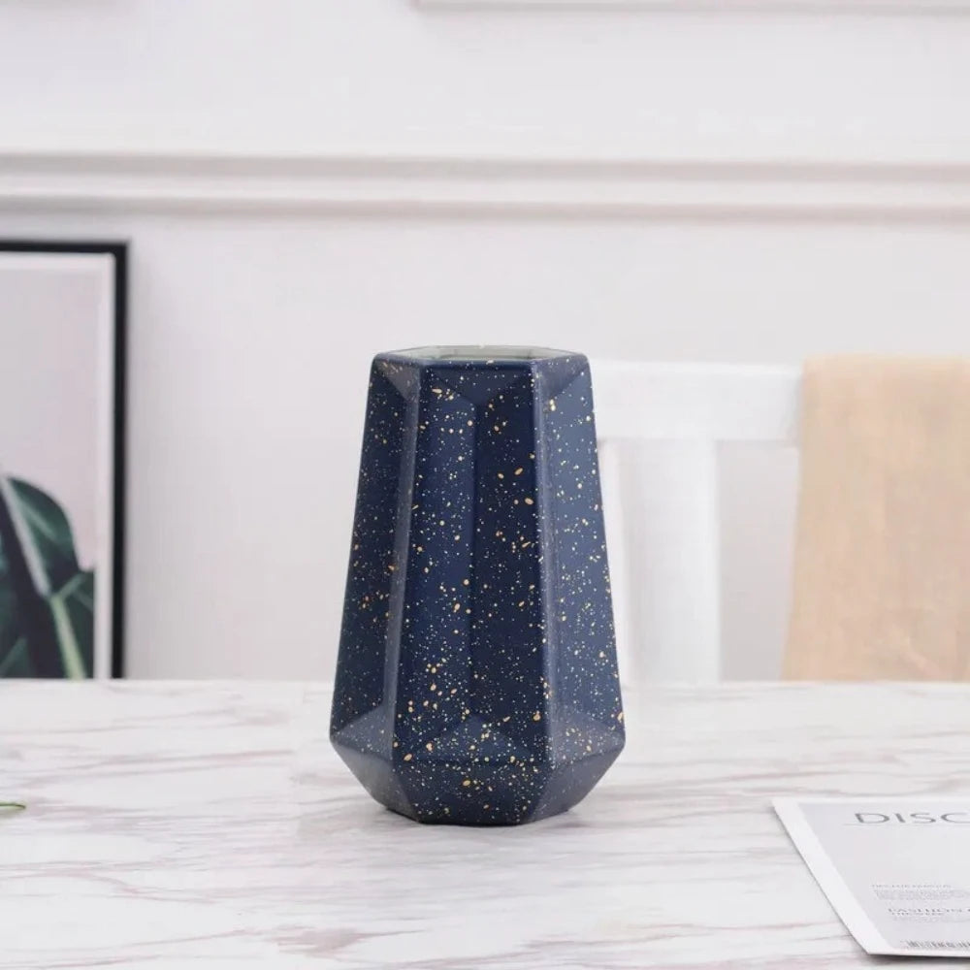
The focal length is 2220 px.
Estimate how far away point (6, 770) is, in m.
1.028
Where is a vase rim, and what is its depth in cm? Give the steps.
Location: (479, 353)
Opposite edges: (380, 355), (580, 355)
Span in the image = 580 - 380 = 200 px
True span ~ 8.6 cm
Depth = focal length * true span / span in the image = 2220 * 8.6 / 200 = 95.5 cm
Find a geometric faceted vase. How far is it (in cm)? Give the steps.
Location: (478, 592)
Opposite edges: (478, 347), (478, 821)
Span in the image = 821 - 347 = 474 px
True span ~ 20.0 cm
Depth = focal length * true span / span in the image = 2220 * 20.0 / 474 = 93.7 cm
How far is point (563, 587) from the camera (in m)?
0.944
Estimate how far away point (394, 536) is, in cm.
94.6
